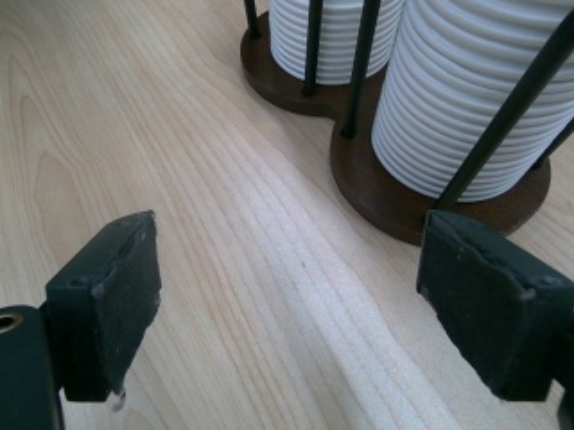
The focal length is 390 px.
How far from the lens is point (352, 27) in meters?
0.20

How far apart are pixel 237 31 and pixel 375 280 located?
0.20m

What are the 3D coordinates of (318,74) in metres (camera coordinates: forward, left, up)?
(0.223, -0.017, 0.080)

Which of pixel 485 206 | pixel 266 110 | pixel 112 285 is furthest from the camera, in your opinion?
pixel 266 110

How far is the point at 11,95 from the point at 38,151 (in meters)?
0.06

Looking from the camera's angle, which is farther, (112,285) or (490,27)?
(490,27)

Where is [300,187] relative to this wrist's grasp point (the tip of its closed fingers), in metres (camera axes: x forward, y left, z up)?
(0.096, -0.007, 0.021)

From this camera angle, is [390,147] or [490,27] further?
[390,147]

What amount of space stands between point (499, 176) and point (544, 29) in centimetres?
6.9

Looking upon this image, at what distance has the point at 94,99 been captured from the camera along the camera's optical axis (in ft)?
0.81

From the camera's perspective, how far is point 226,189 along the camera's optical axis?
8.20 inches

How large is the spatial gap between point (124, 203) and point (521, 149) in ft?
0.61

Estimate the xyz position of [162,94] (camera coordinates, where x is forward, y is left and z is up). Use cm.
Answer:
(24.7, 8.1, 7.9)

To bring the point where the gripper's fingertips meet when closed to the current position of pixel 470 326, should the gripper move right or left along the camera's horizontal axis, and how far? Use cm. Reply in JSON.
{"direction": "right", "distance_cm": 3.7}

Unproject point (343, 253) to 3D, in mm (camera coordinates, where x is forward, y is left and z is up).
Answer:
(189, -27, -18)

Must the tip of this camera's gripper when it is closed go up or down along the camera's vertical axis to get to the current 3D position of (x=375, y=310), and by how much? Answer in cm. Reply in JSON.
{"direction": "down", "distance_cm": 3.6}

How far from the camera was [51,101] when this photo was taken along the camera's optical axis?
9.67 inches

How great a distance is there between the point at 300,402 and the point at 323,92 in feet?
0.54

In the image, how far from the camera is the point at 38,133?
23.1 cm

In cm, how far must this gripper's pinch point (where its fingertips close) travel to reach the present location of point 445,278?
4.3

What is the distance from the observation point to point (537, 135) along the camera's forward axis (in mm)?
154

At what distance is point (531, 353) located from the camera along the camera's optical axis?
0.07 meters

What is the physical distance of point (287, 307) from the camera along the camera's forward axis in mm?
175

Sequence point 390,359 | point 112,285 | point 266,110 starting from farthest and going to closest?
1. point 266,110
2. point 390,359
3. point 112,285

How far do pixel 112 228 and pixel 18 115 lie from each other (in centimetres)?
21.4

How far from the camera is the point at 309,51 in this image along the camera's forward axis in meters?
0.20

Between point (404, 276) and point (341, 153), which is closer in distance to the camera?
point (404, 276)
